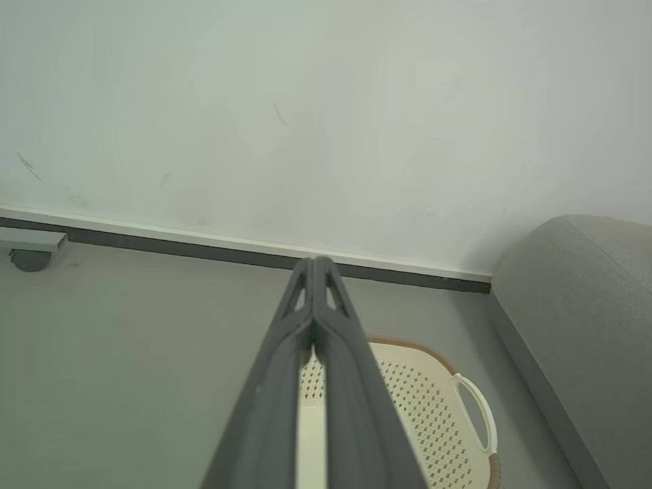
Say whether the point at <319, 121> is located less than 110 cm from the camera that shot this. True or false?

true

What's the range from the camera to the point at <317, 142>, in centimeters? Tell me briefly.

Looking through the camera, the point at <317, 142> is about 63.0 cm away.

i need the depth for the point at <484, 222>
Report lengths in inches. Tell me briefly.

The z-distance from the camera to the point at <484, 222> is 30.7 in.

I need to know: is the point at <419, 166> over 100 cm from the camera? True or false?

false

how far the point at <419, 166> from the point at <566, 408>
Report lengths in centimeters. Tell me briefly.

Between the point at <419, 166> and the point at <566, 408>, the distance is 49.5 cm.

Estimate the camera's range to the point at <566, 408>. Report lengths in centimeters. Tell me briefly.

The point at <566, 408> sits 53.2 cm from the camera.

